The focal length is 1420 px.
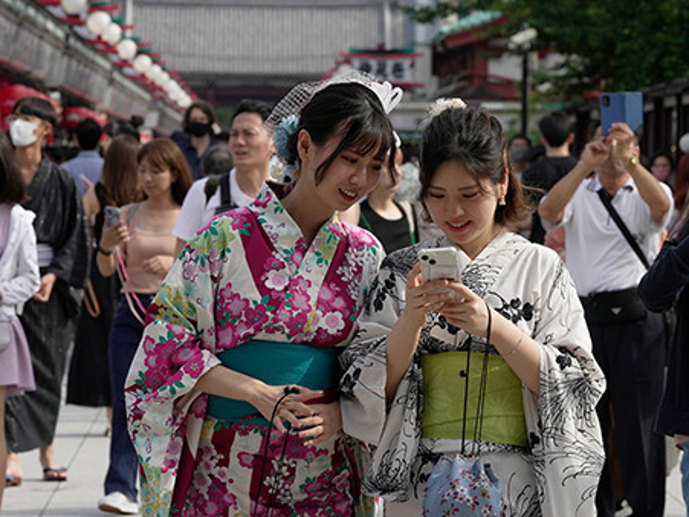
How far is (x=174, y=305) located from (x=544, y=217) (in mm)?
3439

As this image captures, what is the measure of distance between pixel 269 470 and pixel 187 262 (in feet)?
1.92

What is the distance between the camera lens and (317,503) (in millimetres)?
3750

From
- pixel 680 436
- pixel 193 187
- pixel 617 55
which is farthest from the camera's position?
pixel 617 55

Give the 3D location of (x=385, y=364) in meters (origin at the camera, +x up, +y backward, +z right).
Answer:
(-0.26, -3.50, 0.10)

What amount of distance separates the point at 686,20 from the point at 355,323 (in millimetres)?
14945

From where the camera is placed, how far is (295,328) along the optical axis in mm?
3633

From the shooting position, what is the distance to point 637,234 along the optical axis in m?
6.63

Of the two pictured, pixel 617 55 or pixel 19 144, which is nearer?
pixel 19 144

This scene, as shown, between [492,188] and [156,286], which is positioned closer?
[492,188]

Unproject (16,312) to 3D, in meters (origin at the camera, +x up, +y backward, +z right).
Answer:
(-0.27, -7.10, -1.65)

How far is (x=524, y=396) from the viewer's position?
3.50 metres

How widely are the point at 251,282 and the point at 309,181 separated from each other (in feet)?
1.03

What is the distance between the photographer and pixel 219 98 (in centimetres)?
7312

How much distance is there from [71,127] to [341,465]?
2331cm

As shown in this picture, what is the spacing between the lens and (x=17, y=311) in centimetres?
726

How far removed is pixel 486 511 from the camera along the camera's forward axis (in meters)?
3.37

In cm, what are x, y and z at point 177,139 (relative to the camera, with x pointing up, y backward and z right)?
(103, -1236, -145)

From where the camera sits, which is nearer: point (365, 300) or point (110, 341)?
point (365, 300)

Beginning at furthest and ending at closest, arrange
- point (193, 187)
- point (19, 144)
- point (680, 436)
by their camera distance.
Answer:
point (19, 144) > point (193, 187) > point (680, 436)

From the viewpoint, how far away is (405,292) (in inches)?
135

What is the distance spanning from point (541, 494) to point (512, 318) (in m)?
0.44

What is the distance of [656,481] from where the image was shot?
6696mm
